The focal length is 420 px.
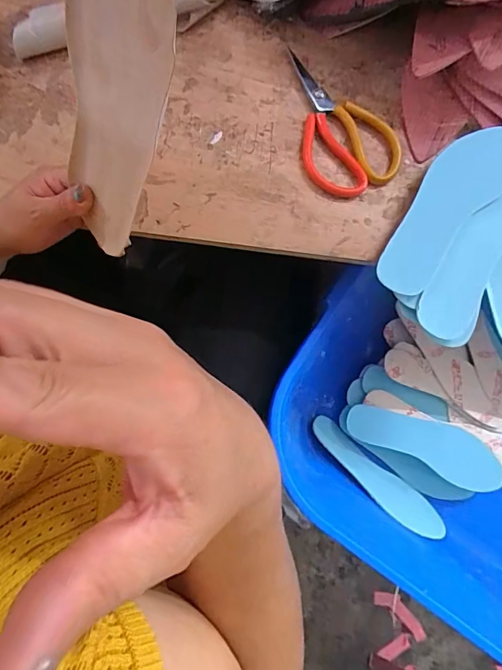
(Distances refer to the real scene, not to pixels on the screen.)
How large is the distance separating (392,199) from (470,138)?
10.3cm

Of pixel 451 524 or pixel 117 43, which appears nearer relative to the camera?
pixel 117 43

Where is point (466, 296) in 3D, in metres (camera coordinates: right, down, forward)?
(0.203, -0.039, 0.419)

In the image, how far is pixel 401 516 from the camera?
24.28 inches

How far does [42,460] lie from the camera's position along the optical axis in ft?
0.631

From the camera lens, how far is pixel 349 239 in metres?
0.443

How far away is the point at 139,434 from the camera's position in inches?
4.54

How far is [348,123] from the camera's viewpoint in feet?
1.504

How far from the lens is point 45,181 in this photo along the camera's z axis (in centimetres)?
33.0

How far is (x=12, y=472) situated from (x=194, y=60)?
467 mm

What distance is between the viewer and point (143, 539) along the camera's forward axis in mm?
122

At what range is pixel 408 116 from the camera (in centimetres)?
47.7

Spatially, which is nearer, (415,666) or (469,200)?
(469,200)

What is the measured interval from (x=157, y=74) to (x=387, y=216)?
1.003ft

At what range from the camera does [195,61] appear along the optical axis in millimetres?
453

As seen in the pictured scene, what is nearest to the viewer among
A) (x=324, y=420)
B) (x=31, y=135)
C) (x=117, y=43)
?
(x=117, y=43)

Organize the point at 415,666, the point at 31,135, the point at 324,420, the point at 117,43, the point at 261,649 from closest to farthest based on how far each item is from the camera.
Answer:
1. the point at 117,43
2. the point at 261,649
3. the point at 31,135
4. the point at 324,420
5. the point at 415,666

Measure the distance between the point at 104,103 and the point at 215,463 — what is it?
9.86 inches

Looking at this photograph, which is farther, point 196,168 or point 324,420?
point 324,420

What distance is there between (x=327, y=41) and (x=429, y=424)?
52.8 cm

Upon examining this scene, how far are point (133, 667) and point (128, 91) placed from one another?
11.56 inches

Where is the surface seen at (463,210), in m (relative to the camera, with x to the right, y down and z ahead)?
(0.214, -0.129, 0.439)

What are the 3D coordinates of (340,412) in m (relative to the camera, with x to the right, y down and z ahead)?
(0.132, 0.113, 0.668)
